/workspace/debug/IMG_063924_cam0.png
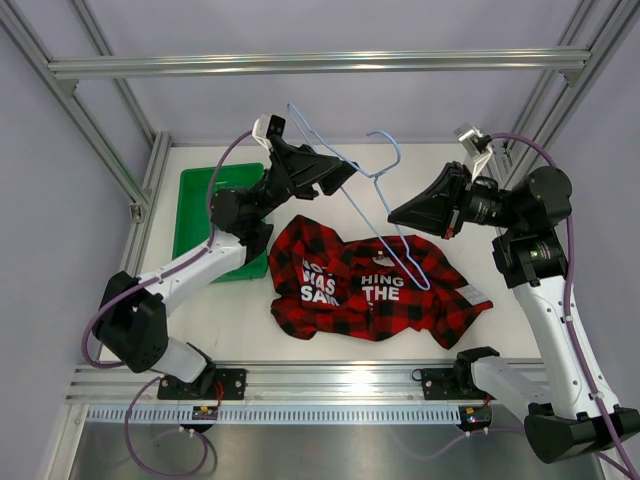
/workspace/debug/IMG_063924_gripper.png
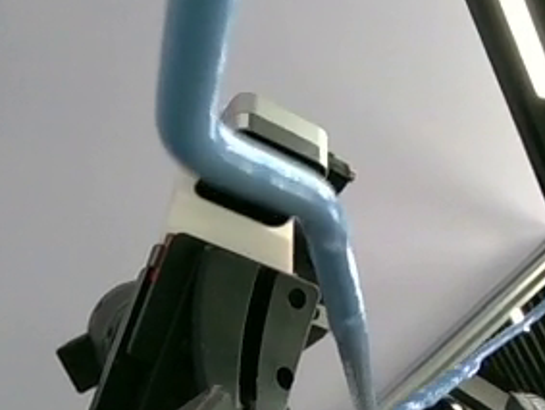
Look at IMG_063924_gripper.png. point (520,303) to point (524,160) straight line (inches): 7
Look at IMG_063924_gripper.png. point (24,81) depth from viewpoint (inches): 24
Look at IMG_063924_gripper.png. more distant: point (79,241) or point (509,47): point (509,47)
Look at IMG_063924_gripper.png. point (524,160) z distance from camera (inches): 34
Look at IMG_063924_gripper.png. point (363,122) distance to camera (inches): 30
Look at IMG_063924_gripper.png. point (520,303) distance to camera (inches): 36
